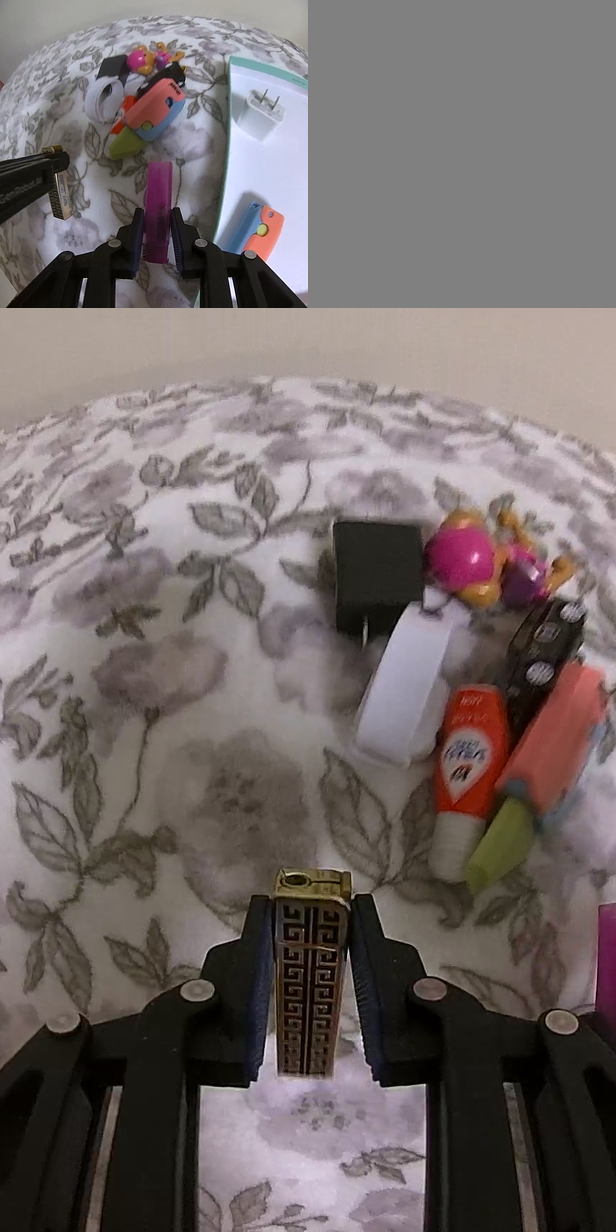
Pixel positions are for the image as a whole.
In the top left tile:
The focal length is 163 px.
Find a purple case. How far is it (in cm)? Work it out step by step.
Position in the image: (158, 203)
Endpoints: (144, 212), (169, 213)
Apparent size = √((169 − 144)² + (213 − 212)²) = 25 px
Real size ≈ 1.9 cm
Depth = focal length × real size ÷ apparent size = 163 × 1.9 ÷ 25 = 12.4 cm
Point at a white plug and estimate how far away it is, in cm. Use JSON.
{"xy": [264, 114], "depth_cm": 11.5}
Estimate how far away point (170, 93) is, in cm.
15.9
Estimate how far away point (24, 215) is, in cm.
18.9
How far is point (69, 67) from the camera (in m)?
0.275
